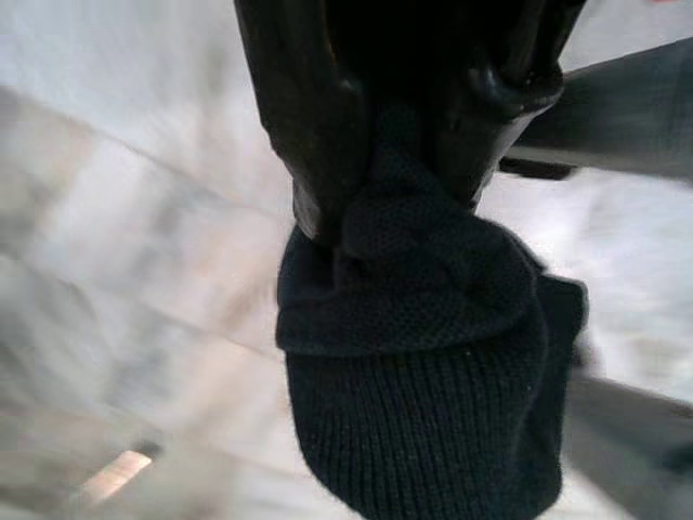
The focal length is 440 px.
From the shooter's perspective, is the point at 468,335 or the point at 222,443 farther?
the point at 222,443

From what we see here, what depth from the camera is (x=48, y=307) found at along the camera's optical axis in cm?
85.8

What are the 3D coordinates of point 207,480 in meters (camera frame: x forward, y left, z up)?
(0.941, 0.303, -0.493)

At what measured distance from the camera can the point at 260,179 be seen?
2.635ft

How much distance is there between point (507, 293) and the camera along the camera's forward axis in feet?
0.204

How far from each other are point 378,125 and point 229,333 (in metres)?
0.863

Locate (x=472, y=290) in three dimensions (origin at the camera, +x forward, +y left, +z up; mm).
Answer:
(62, -18, -5)

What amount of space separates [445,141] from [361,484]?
51 mm

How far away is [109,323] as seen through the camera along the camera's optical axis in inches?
34.14

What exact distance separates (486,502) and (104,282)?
933mm

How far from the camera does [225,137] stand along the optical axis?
76.4cm

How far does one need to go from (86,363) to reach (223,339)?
269 mm

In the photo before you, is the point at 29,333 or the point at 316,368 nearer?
the point at 316,368

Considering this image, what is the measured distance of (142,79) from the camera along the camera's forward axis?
2.369 ft

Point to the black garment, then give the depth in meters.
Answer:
[423, 358], 0.058 meters

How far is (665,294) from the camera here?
2.714ft

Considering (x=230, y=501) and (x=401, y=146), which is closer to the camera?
(x=401, y=146)

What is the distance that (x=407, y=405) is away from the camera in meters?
0.059
